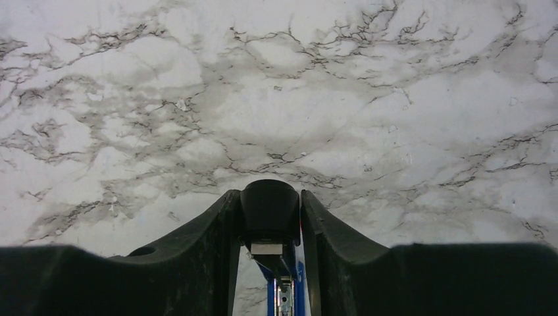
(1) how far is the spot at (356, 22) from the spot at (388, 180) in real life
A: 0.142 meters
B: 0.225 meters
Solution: A: 0.142 meters
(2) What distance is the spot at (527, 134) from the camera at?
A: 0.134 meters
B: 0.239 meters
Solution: B: 0.239 meters
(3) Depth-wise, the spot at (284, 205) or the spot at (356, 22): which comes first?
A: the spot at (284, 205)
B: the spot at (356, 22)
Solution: A: the spot at (284, 205)
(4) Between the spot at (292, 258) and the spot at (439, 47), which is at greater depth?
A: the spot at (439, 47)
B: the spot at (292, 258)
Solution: A: the spot at (439, 47)
